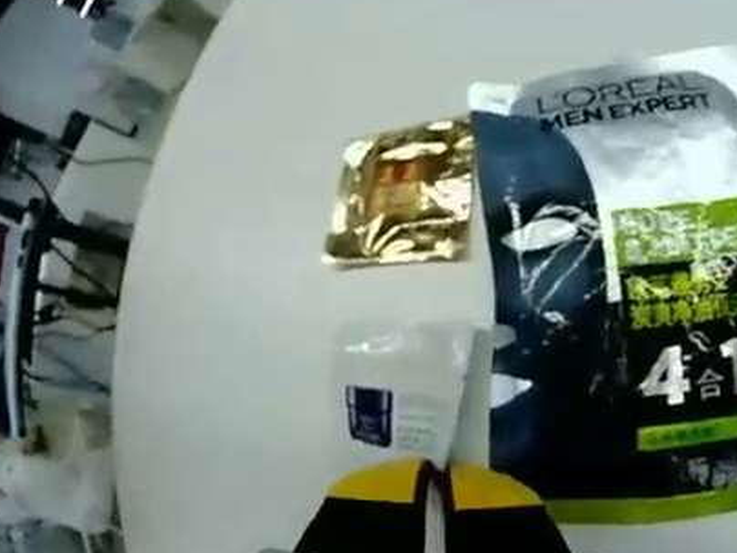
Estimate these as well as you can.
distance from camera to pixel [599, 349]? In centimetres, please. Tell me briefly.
Its depth is about 9.5 cm.
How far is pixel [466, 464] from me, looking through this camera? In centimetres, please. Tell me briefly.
Depth: 10.5 cm.
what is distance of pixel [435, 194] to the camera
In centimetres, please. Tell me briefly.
The depth is 14.7 cm.
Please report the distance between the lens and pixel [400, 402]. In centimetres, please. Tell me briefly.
About 13.5 cm from the camera.
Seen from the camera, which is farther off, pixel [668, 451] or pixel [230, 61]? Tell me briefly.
My answer is pixel [230, 61].
